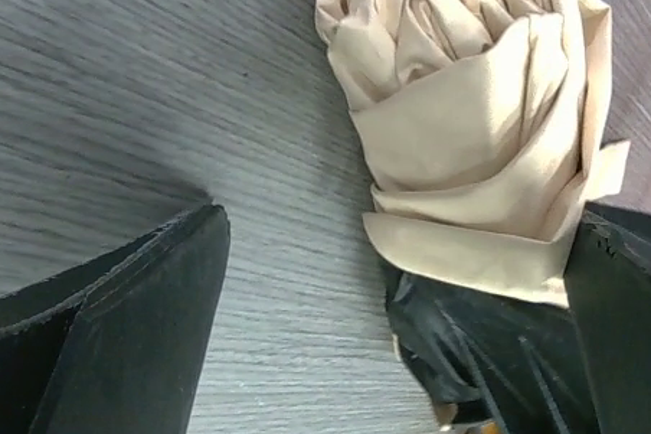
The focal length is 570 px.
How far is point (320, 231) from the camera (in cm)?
18.1
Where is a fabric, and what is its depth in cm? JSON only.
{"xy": [468, 55], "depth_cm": 14.1}
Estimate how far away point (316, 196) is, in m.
0.175
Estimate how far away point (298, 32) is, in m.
0.151
